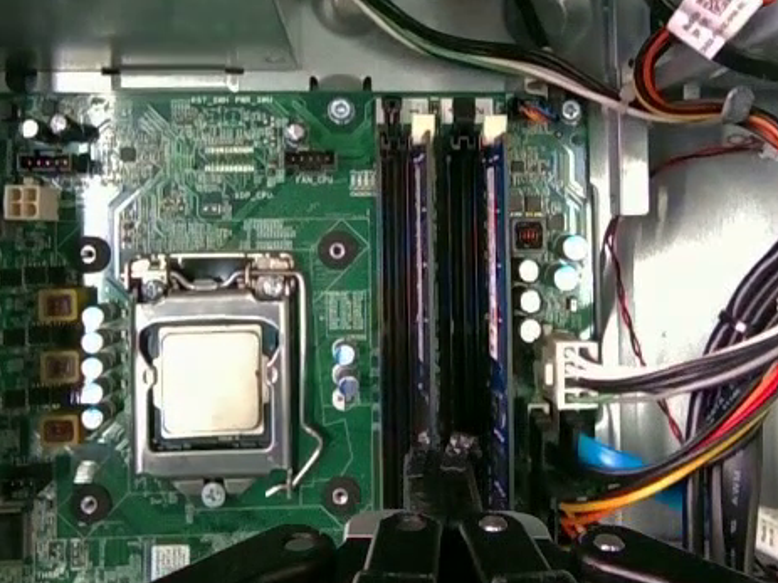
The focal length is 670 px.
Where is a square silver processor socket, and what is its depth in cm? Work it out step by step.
Pixel: (207, 378)
Edges: (207, 326), (212, 436)
Apparent size = √((212 - 207)² + (436 - 326)²) = 110 px
Actual size ≈ 3.2 cm
Depth = focal length × actual size / apparent size = 670 × 3.2 / 110 = 19.5 cm
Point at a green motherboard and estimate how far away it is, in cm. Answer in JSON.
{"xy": [350, 175], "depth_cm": 20.7}
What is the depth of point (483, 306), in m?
0.20
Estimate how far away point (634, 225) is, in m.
0.23
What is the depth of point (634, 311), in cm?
22.6
